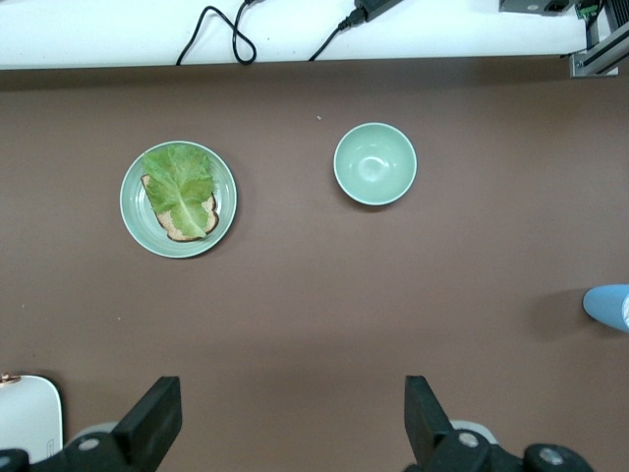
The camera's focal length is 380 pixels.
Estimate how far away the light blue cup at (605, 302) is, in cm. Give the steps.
Real size ≈ 6.3 cm
Opposite edges: (605, 285), (605, 324)
Size in the image = 324 − 285 = 39 px
Distance = focal length × real size ÷ size in the image = 380 × 6.3 ÷ 39 = 61.4 cm
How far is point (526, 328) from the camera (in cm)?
65.9
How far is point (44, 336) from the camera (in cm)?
65.8
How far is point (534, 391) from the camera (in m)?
0.655
